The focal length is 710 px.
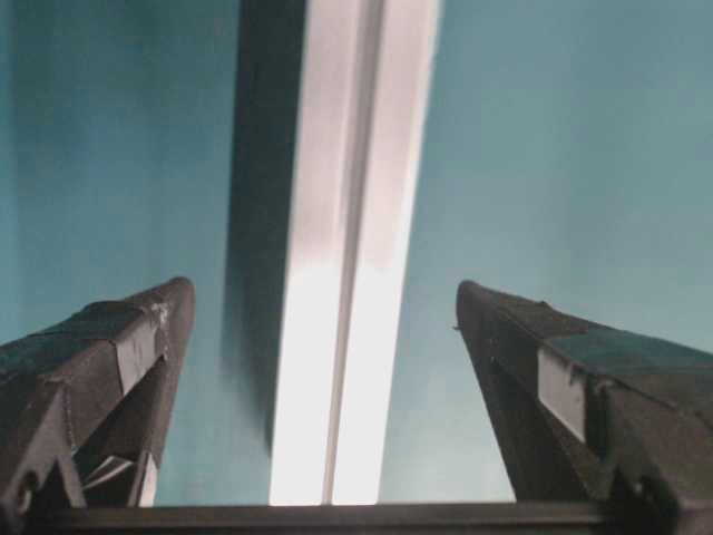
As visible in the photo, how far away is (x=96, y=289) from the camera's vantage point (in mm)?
233

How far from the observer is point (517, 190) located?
0.232 metres

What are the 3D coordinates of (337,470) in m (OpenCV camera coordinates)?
(-0.002, 0.065, 0.223)

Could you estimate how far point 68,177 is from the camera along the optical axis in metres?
0.224

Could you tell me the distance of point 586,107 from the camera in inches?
8.90

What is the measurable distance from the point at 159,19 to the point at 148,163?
0.044m

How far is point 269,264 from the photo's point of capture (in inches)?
9.21

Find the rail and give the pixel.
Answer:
[344,256]

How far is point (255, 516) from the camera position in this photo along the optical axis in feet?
0.246

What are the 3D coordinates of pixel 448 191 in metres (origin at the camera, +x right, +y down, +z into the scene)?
(0.034, -0.023, 0.231)

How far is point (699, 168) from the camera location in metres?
0.231

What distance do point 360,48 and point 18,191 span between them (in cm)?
12.0

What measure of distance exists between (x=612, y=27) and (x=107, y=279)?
18.0 cm

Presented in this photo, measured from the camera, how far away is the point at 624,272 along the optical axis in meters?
0.239

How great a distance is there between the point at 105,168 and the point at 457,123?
11.3 centimetres
